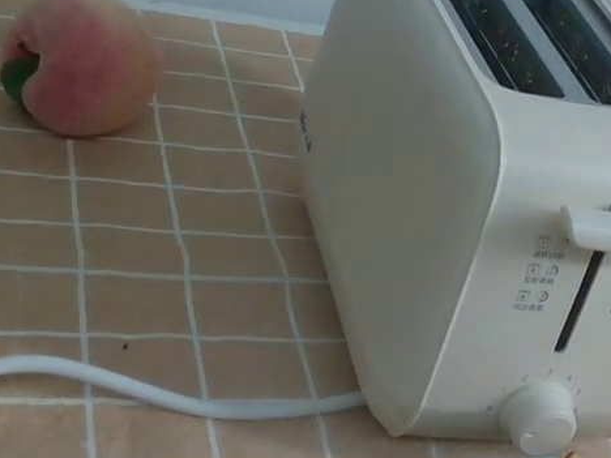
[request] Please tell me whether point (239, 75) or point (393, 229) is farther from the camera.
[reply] point (239, 75)
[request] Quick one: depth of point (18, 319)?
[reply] 510mm
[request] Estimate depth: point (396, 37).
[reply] 496mm
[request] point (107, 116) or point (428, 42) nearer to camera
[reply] point (428, 42)
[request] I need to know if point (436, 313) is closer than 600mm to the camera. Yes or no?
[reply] yes
